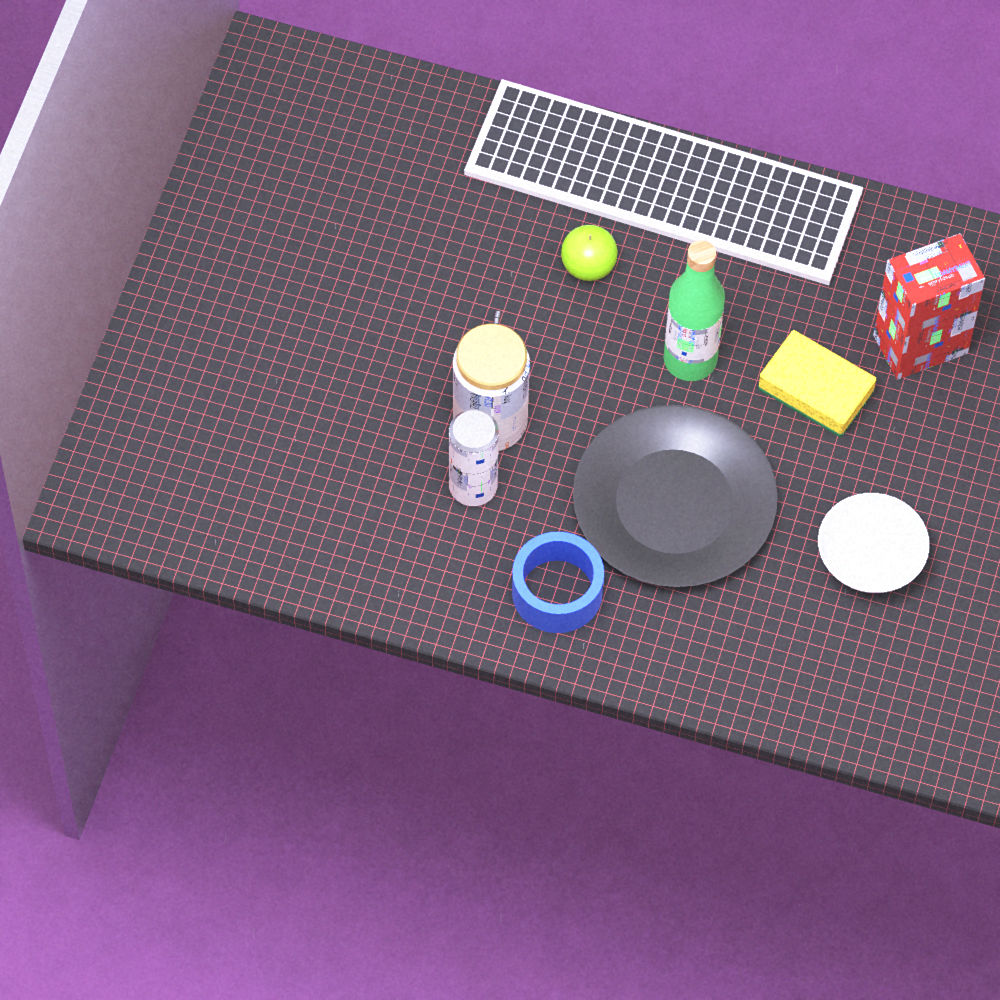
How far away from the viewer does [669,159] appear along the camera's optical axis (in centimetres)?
470.0

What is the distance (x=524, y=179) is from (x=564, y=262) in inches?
5.00

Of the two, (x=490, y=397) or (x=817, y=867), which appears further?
(x=817, y=867)

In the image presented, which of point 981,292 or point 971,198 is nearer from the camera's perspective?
point 981,292

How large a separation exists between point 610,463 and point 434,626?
0.893 feet

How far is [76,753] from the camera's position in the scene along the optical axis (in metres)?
5.065

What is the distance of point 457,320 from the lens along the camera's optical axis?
4618mm

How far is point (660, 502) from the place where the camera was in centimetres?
451.2

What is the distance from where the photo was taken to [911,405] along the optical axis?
180.13 inches

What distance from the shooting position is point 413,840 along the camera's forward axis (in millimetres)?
5231

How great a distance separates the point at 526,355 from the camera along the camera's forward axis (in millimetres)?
4424

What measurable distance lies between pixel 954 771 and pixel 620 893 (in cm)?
91.3

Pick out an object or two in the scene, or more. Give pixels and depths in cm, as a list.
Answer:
- box (928, 306): 446.0 cm
- bottle (695, 316): 446.0 cm

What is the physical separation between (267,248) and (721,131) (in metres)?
1.224

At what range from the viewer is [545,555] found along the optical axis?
14.654ft

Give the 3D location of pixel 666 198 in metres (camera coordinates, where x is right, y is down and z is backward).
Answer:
(0.188, -0.341, -4.673)

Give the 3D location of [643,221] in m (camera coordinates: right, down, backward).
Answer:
(0.162, -0.314, -4.663)

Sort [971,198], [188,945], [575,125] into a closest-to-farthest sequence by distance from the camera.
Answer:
[575,125]
[188,945]
[971,198]
